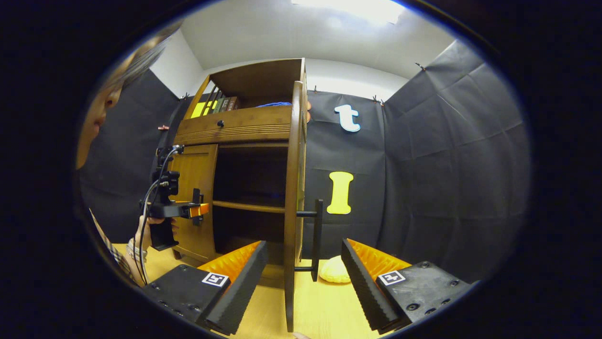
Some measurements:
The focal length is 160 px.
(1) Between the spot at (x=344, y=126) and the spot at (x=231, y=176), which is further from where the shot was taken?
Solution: the spot at (x=344, y=126)
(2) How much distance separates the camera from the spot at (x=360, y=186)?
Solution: 101.5cm
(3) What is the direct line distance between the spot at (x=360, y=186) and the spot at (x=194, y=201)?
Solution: 98.5cm
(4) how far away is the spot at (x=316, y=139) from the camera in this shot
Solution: 105.9cm
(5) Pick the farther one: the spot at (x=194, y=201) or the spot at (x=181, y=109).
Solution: the spot at (x=181, y=109)
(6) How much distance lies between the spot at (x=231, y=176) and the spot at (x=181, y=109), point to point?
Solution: 103.8cm
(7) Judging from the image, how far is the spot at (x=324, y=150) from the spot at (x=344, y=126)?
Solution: 27.8cm
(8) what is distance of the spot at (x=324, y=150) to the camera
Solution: 104.7cm
